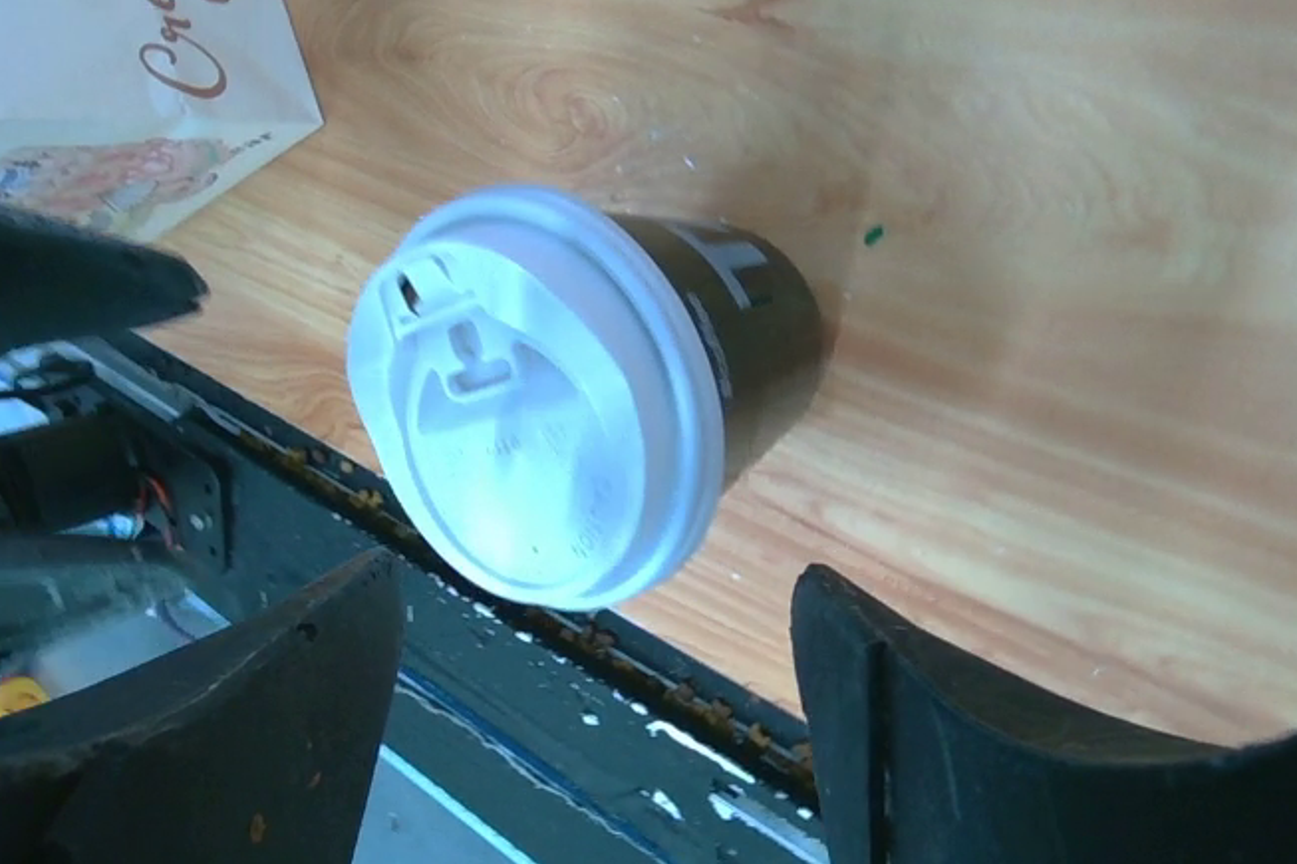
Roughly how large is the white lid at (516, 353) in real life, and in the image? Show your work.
Real size ≈ 8.6 cm
Endpoints: (447, 204), (629, 595)
Size in pixels = sqrt((629 - 447)^2 + (595 - 204)^2) = 431 px
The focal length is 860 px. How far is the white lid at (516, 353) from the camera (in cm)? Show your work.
Depth = focal length * real size / size in pixels = 860 * 8.6 / 431 = 17.2 cm
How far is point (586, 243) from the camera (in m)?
0.16
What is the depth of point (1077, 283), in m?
0.20
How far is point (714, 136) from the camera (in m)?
0.24
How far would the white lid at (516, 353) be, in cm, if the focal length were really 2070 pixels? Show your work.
Depth = focal length * real size / size in pixels = 2070 * 8.6 / 431 = 41.3 cm
